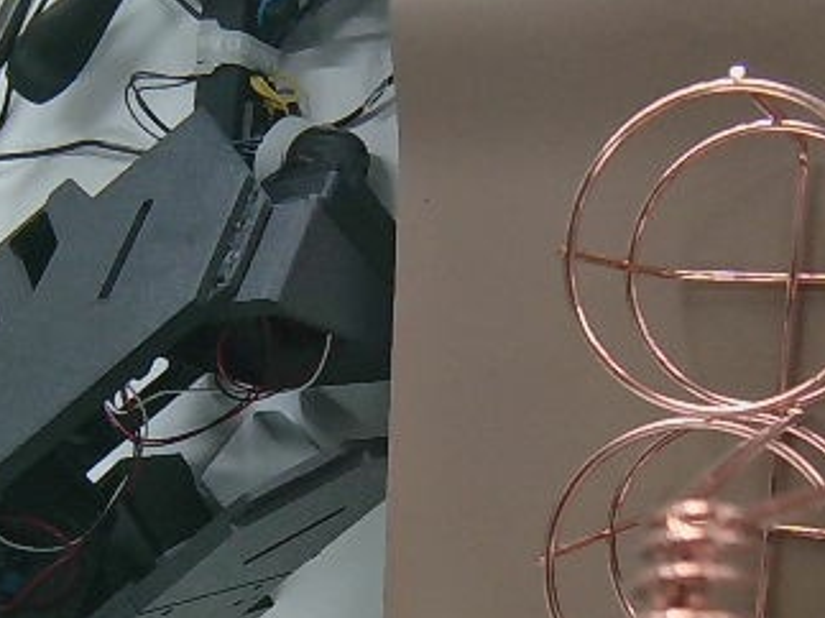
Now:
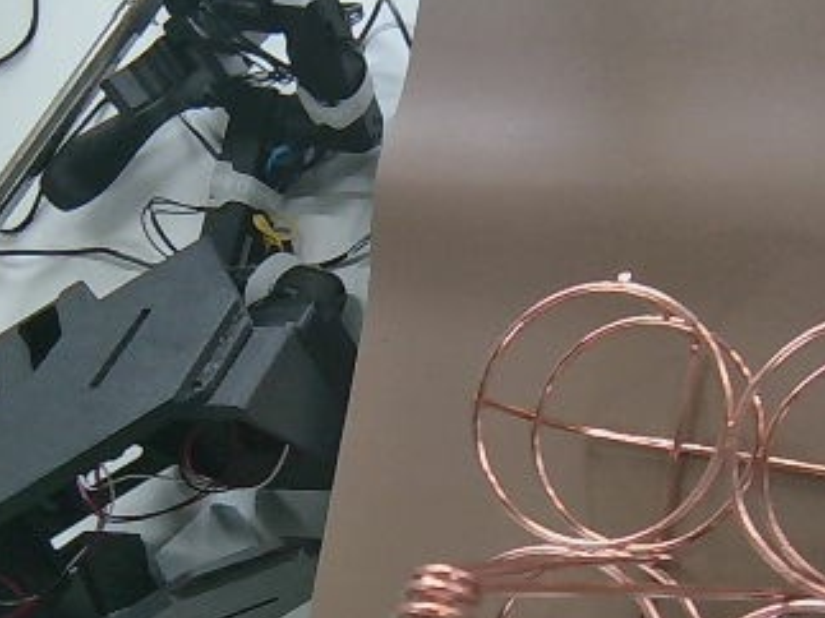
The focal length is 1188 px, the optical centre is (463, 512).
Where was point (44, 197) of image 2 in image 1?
[14, 91]
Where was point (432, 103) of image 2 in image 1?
out of view
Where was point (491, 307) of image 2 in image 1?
[550, 143]
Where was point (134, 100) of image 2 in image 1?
out of view
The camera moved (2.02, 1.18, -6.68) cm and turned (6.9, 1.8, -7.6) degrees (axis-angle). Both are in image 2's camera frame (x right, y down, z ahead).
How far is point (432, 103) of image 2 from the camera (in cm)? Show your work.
Match in image 1: out of view, so can't triangulate
Depth ≈ 53.5 cm
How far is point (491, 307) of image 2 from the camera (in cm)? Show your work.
Match in image 1: (550, 143)
Lens distortion: small
With the camera's turn undone = (550, 143) rotated by (-6.9, -1.8, 7.6) degrees = (548, 307)
Shift in x = 548 - 491 = 57 px
Pixels from centre = 548 - 463 = 85 px
Depth = (focal length · move right - pixels from centre · move ahead) / shift = (1188 · 2.02 - 85 · (-6.68)) / 57 = (2399.76 - (-567.8)) / 57 = 2967.56 / 57 = 52.1 cm
